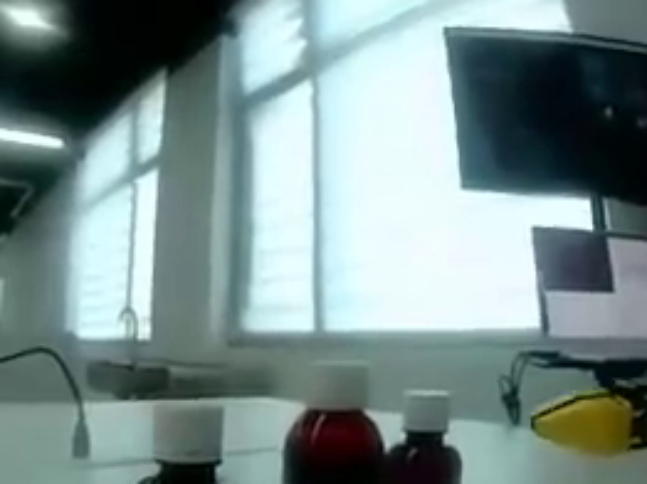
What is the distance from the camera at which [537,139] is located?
95.7cm

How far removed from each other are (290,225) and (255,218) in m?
0.239

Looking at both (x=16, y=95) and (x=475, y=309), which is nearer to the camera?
(x=475, y=309)

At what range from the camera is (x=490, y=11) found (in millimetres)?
1598

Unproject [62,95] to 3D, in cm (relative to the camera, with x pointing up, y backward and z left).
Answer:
(114.8, -333.1, 178.0)

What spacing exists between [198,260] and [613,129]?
1.994 m

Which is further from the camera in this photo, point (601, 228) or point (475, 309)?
point (475, 309)

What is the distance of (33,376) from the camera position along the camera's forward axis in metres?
1.123

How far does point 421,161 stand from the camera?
1752mm

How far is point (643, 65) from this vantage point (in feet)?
3.101

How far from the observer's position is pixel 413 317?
1.679m

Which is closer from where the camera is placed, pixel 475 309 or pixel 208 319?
pixel 475 309

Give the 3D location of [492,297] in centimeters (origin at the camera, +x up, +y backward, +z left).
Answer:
(-14.4, -149.0, -50.1)

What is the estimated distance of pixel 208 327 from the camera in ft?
7.726

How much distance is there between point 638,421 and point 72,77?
3.721 meters

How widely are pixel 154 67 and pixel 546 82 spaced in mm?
2965

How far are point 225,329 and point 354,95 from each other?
1175 millimetres

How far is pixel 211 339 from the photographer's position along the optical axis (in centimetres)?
233.2

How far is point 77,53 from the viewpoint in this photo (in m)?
2.998

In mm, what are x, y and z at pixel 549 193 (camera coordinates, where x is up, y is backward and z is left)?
(112, -948, -434)

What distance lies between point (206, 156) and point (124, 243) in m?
1.145

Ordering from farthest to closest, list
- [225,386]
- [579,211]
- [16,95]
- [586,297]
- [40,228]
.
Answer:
[40,228]
[16,95]
[225,386]
[579,211]
[586,297]

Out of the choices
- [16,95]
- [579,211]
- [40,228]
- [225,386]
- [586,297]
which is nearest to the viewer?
[586,297]
